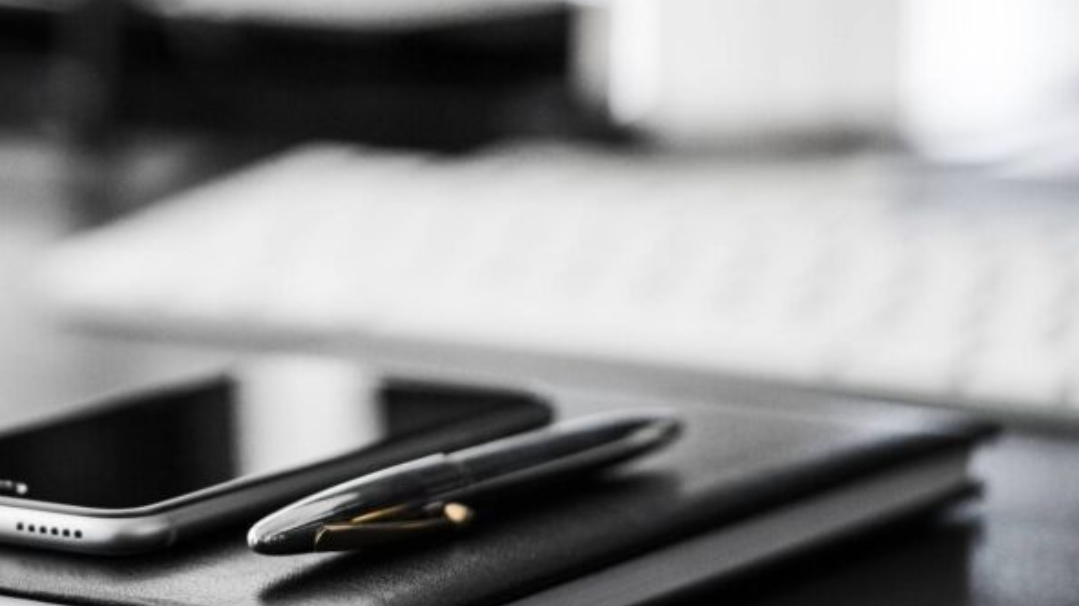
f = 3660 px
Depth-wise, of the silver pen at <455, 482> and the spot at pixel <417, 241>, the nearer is the silver pen at <455, 482>.
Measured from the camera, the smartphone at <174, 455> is 24.6 inches away.
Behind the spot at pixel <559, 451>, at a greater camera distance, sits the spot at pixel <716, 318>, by 7.9 inches.
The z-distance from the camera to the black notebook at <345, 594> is 22.0 inches.
